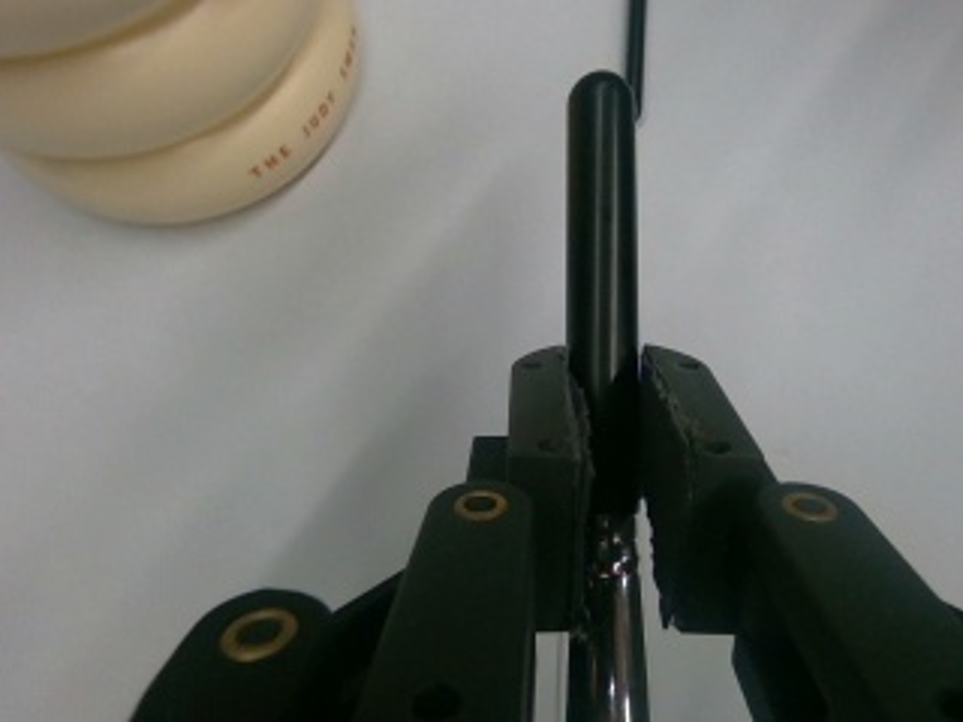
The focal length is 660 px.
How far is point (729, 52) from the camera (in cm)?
20.8
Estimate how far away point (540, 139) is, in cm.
19.9
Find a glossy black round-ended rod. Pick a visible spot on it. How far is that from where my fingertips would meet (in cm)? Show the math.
Where the fingertips would meet: pixel (604, 404), depth ≈ 11.4 cm
Glossy black round-ended rod: pixel (603, 112), depth ≈ 9.2 cm
Ahead = object depth − fingertip depth = 9.2 − 11.4 = -2.2 cm
Right of the fingertips ≈ -0.2 cm
Down from the fingertips ≈ -4.2 cm
Total distance = √(ahead² + right² + down²) = √((-2.2)² + (-0.2)² + (-4.2)²) = 4.7 cm
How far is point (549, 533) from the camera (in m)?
0.072
